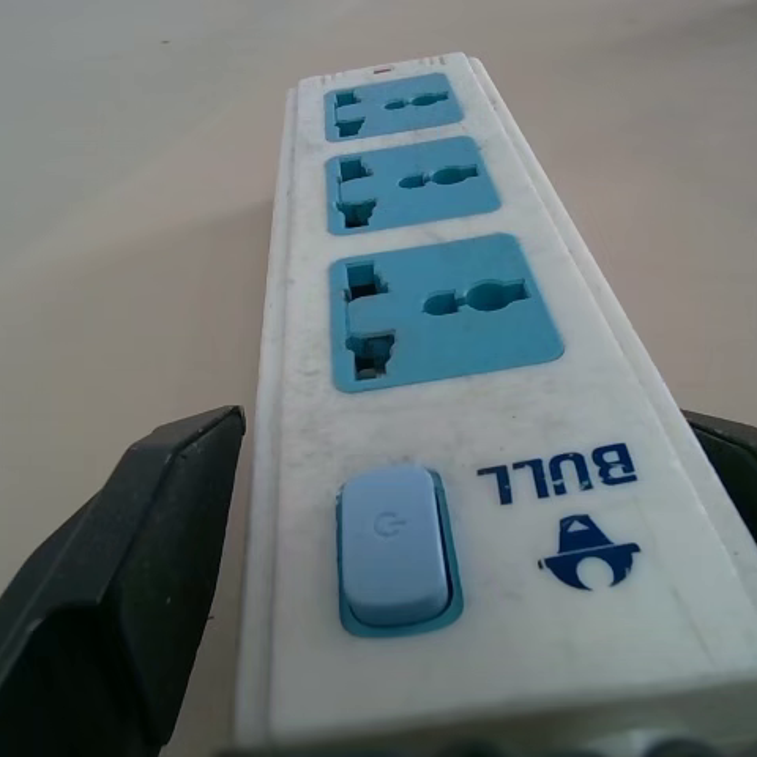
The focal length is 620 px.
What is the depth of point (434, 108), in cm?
15.1
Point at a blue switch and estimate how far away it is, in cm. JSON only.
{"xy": [393, 546], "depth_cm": 6.8}
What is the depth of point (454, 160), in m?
0.131
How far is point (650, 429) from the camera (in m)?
0.077
